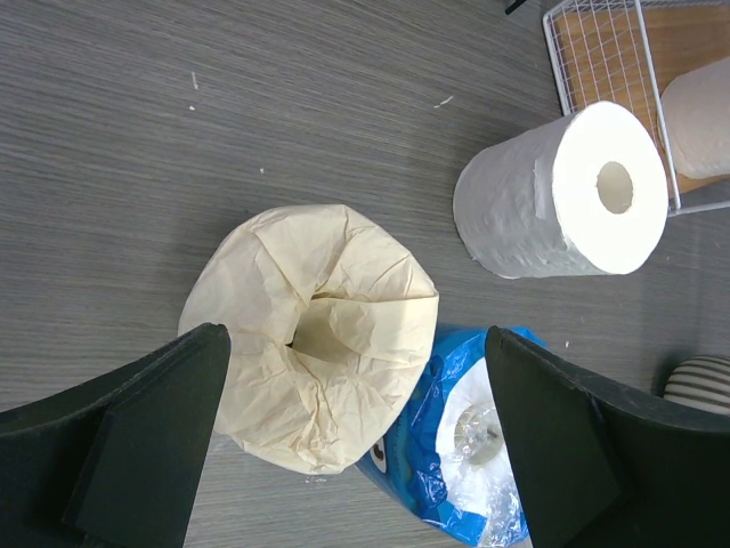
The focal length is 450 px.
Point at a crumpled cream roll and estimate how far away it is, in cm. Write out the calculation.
Position in the image: (286, 257)
Edge pixels: (234, 441), (378, 226)
Apparent span = √((378 - 234)² + (441 - 226)²) = 259 px
True span ≈ 10.5 cm
Depth = focal length · true span / apparent span = 450 · 10.5 / 259 = 18.2 cm
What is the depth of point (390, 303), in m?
0.19
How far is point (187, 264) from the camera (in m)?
0.27
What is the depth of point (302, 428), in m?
0.18
